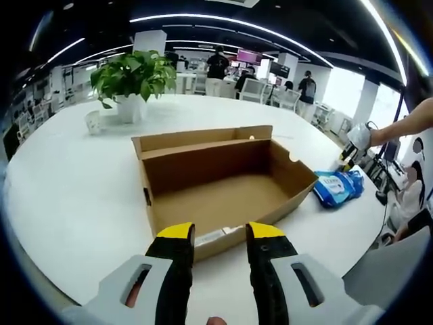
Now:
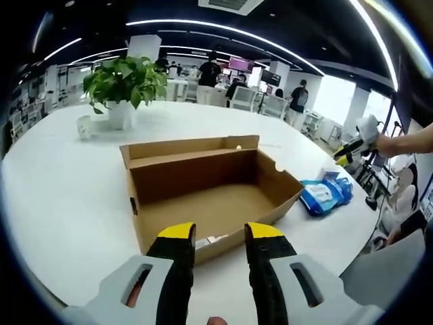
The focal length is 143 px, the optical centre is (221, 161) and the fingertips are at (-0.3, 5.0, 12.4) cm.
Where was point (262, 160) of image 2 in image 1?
[275, 150]
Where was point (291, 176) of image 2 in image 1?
[305, 166]
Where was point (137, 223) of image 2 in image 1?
[150, 213]
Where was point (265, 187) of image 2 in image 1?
[278, 178]
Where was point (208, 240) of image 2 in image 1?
[223, 231]
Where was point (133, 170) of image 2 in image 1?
[146, 161]
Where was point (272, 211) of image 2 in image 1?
[286, 202]
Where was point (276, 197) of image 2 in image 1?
[290, 188]
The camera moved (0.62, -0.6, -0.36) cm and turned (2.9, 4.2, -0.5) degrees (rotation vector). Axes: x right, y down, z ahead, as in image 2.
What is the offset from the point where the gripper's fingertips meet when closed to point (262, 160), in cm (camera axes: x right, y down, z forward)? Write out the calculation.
Same point in image 1: (275, 150)
Lens distortion: small
Corrected for the turn = (275, 150) rotated by (-2.9, -4.2, 0.5) degrees = (263, 158)
Disparity in y = 158 - 160 = -2 px, too small to triangulate
Depth by eye ≈ 33.4 cm
Right of the camera = (x - centre x) * depth / focal length = (262 - 221) * 33.4 / 143 = 9.6 cm
Down from the camera = (y - centre y) * depth / focal length = (160 - 161) * 33.4 / 143 = -0.2 cm
From the fingertips = (right, down, depth) - fingertips = (9.6, -0.2, 33.4) - (-0.3, 5.0, 12.4) = (9.9, -5.2, 21.0) cm
Between the fingers? no
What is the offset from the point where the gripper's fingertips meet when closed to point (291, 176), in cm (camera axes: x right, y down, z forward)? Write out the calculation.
Same point in image 1: (305, 166)
Lens distortion: too large to triangulate
Depth by eye ≈ 27.3 cm
Right of the camera ≈ 14.5 cm
Down from the camera ≈ 3.2 cm
From the fingertips = (right, down, depth) - fingertips = (14.5, 3.2, 27.3) - (-0.3, 5.0, 12.4) = (14.8, -1.8, 14.9) cm
Between the fingers? no
